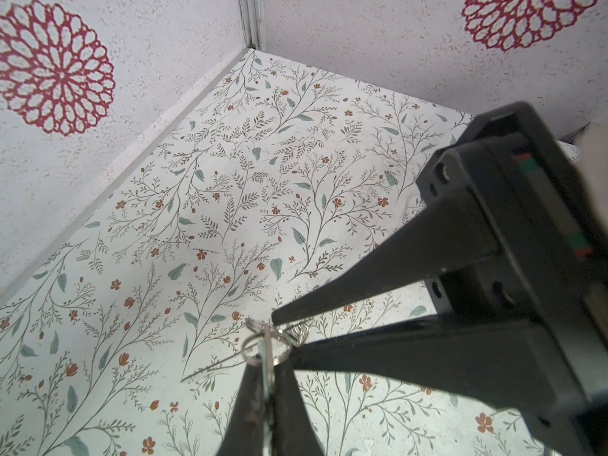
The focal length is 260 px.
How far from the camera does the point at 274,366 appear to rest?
0.085 metres

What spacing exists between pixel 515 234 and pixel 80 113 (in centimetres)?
56.8

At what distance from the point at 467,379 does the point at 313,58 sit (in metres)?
0.750

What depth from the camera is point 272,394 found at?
77 mm

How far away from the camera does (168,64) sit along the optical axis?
50.3 cm

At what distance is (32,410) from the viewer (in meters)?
0.292

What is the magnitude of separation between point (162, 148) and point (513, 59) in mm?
688

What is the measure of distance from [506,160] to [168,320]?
0.399 metres

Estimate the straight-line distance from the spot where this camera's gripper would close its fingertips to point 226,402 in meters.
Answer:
0.285

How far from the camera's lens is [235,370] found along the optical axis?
33.2 cm

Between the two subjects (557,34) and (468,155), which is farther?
(557,34)

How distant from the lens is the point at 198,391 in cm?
31.8

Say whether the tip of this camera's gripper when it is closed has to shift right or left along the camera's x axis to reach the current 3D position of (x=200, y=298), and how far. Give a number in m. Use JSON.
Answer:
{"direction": "left", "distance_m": 0.143}

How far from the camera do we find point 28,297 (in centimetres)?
35.2

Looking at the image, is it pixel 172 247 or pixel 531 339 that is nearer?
pixel 531 339

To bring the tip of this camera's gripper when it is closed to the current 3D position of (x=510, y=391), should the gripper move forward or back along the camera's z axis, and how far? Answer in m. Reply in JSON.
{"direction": "back", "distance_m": 0.019}

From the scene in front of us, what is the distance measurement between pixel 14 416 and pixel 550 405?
20.81 inches

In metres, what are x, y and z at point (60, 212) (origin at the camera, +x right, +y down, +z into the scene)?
(-0.447, -0.026, 0.412)

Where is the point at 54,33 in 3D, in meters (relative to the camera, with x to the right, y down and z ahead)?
(-0.359, -0.264, 0.316)

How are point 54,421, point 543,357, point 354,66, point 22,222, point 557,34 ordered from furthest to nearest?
point 354,66, point 557,34, point 22,222, point 54,421, point 543,357

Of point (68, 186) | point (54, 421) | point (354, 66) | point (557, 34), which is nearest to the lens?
point (54, 421)

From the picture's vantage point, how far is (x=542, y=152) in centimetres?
9.0

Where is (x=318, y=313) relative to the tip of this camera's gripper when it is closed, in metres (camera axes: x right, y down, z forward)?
(0.019, -0.020, 0.005)

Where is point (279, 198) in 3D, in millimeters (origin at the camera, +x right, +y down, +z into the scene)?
(-47, -50, 453)

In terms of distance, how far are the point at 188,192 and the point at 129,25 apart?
28.9 cm

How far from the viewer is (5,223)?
0.343 metres

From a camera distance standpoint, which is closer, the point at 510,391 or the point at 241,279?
the point at 510,391
